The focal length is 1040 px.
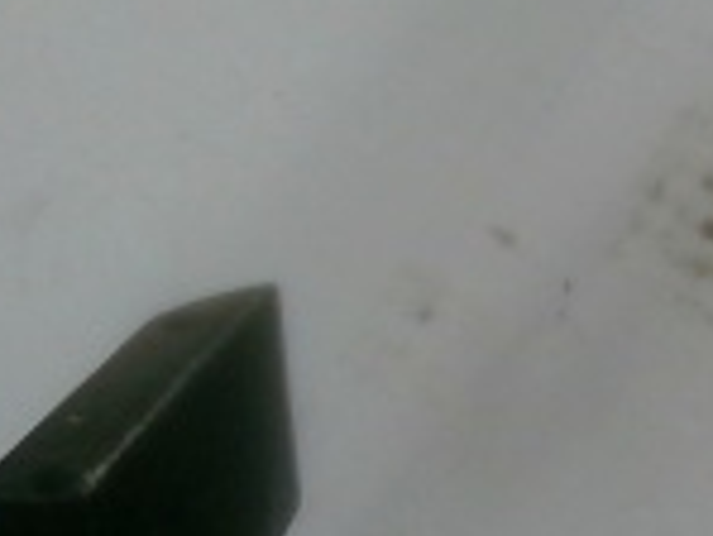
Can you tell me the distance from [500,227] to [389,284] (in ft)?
0.118

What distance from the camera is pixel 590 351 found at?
28.5 cm

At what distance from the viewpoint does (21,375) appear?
0.335m

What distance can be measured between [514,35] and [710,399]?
0.118 metres

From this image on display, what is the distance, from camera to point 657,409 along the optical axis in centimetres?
27.9

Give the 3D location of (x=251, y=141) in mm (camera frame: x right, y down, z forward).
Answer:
(-29, -37, 319)

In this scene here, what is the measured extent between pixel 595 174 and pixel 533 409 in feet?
0.225

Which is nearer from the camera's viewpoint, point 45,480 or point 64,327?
point 45,480

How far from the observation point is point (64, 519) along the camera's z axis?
71 mm

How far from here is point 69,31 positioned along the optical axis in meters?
0.338

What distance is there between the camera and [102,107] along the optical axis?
1.094ft

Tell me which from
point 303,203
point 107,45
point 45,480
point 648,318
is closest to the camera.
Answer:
point 45,480

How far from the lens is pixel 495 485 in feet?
0.954

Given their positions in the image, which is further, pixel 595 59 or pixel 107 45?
pixel 107 45

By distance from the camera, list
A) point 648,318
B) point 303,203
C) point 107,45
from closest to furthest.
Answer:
point 648,318
point 303,203
point 107,45

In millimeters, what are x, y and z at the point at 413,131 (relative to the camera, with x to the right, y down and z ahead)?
(18, -39, 305)

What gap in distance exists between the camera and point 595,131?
0.289m

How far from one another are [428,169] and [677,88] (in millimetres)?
75

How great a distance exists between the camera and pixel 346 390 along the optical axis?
305 mm

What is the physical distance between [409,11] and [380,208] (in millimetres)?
58

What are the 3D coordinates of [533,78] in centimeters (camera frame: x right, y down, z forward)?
(5.1, -5.4, 29.6)

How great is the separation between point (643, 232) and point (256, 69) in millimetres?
124

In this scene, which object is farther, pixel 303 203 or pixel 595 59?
pixel 303 203
